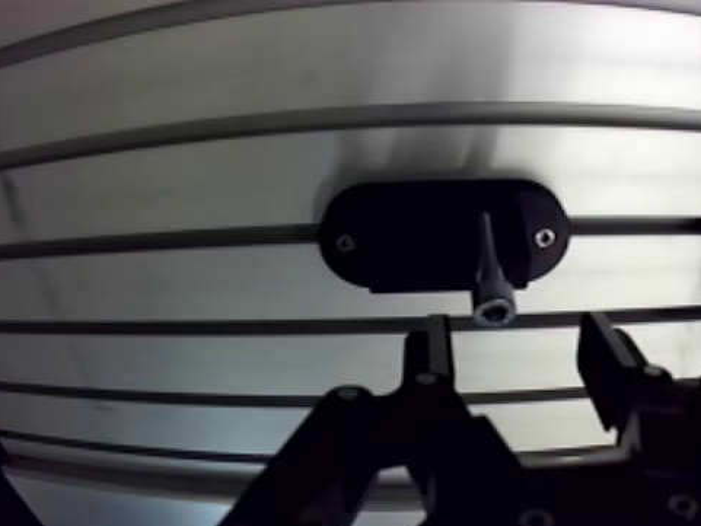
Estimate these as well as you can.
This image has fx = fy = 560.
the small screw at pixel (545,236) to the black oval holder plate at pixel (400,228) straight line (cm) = 6.0
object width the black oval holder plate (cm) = 4.4
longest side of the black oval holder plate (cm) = 10.3
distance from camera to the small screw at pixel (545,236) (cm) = 22.8
